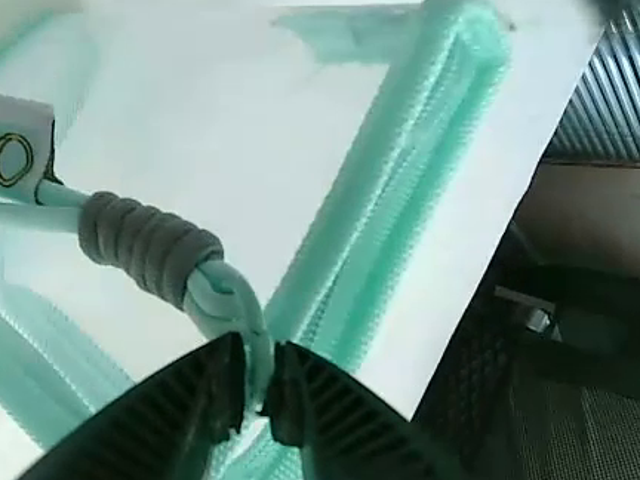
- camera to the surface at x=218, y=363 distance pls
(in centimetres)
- 12.2 centimetres
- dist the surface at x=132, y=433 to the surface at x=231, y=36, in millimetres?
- 275 millimetres
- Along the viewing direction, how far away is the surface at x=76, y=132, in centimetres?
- 29.9 centimetres
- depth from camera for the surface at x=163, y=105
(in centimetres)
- 32.4 centimetres
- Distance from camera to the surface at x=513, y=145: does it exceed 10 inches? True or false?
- True
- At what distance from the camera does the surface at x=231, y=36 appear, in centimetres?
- 34.0 centimetres
